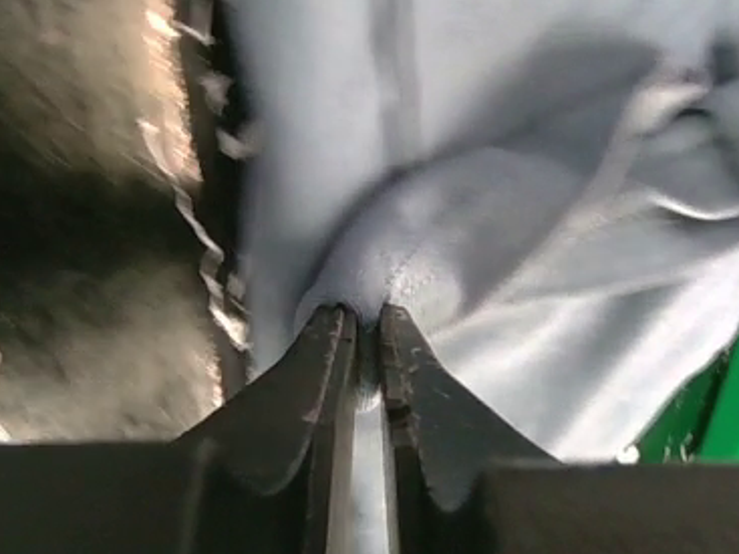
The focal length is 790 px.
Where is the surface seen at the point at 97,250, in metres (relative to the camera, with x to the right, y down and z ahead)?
(-0.044, -0.004, 0.127)

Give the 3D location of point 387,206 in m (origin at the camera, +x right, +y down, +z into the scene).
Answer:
(0.004, -0.014, 0.159)

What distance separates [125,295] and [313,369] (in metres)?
0.05

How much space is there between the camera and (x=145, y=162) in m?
0.13

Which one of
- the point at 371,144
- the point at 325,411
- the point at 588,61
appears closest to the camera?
the point at 325,411

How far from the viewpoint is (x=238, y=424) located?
0.281 feet

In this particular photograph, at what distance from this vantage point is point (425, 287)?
16.2cm

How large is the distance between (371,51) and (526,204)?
0.06m

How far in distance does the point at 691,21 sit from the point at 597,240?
0.07 m

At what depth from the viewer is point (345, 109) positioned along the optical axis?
5.71 inches

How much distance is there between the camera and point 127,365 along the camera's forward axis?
5.61 inches

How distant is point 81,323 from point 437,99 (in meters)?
0.08

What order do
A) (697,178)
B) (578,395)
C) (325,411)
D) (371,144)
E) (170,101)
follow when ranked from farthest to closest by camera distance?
1. (578,395)
2. (697,178)
3. (371,144)
4. (170,101)
5. (325,411)

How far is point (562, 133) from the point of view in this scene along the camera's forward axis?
19.6 centimetres

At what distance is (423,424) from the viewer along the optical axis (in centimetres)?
8.6

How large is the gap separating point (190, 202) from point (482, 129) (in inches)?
2.93

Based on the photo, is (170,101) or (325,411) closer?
(325,411)

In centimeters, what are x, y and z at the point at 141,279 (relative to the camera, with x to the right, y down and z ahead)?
(-3.9, 0.0, 13.6)

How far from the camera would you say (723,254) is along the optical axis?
24.8cm

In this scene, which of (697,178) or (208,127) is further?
(697,178)

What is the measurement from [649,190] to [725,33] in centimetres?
5.8

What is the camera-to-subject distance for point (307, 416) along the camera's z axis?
8.9 cm
